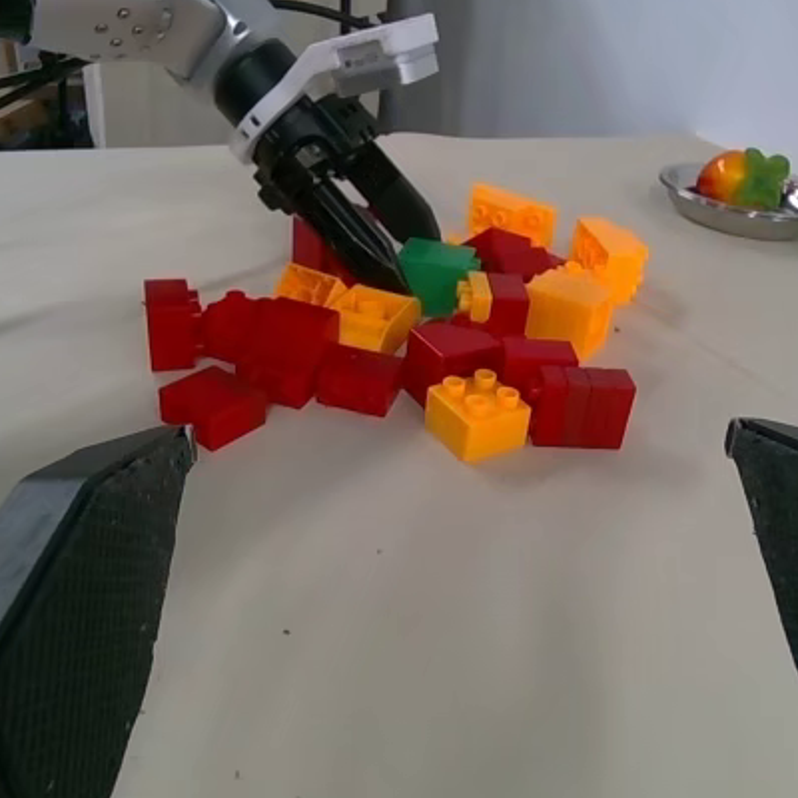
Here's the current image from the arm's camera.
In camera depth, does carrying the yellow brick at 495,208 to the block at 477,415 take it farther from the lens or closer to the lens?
closer
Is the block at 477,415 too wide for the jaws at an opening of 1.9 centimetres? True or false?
True.
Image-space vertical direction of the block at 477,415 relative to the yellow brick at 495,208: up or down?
down
